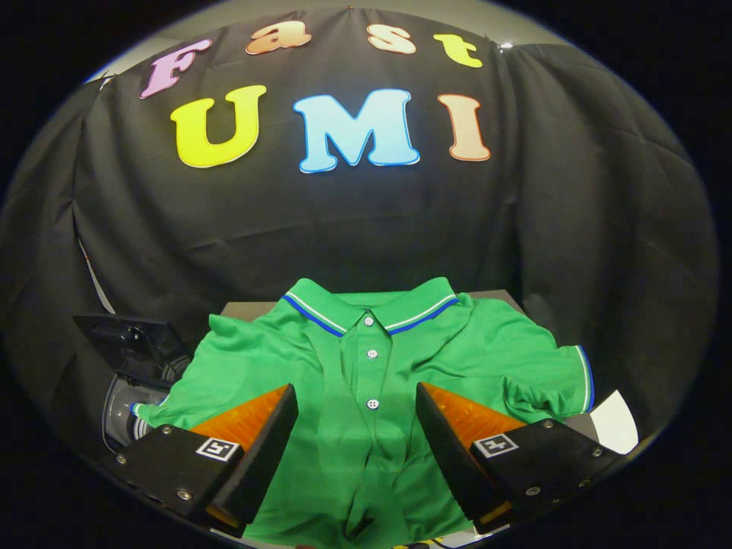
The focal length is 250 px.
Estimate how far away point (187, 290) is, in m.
0.725
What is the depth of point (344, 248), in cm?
78.3
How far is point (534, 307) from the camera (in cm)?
74.8
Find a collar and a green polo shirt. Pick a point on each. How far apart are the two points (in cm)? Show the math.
Collar: at (402, 309), depth ≈ 24.6 cm
Green polo shirt: at (351, 345), depth ≈ 22.2 cm
Offset in the image plane ≈ 6.1 cm
Depth offset = 24.6 - 22.2 = 2.4 cm
Total distance = √(offset in the image plane² + depth offset²) = √(6.1² + 2.4²) = 6.6 cm
